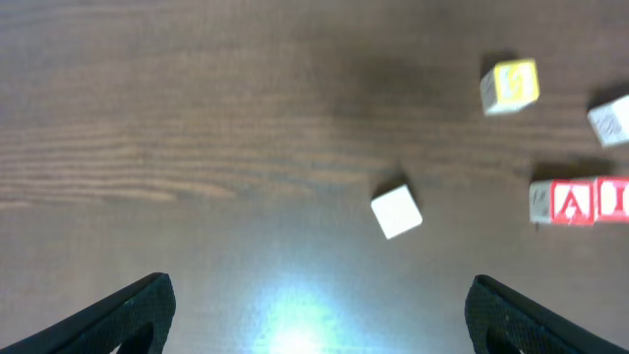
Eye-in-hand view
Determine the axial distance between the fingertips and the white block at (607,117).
Around 16.6 centimetres

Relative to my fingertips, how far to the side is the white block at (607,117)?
22.2 centimetres to the right

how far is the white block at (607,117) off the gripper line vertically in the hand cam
0.7 centimetres up

